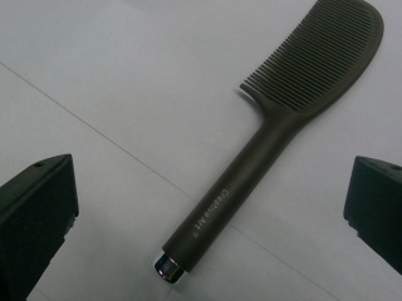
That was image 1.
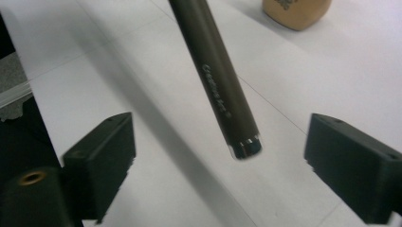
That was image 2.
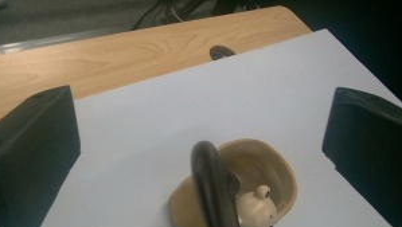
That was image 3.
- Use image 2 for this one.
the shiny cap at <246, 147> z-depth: 10.7 cm
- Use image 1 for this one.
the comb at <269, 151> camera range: 15.4 cm
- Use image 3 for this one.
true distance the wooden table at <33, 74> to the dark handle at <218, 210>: 31.1 cm
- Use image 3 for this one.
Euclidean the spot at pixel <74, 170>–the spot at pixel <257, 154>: 15.8 cm
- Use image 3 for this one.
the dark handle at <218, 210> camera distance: 7.2 cm
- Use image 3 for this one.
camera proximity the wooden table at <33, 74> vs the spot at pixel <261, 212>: The spot at pixel <261, 212>
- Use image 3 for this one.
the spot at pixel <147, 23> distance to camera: 140.0 cm
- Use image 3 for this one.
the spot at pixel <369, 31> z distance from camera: 98.8 cm
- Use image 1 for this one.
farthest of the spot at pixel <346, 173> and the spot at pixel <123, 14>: The spot at pixel <123, 14>
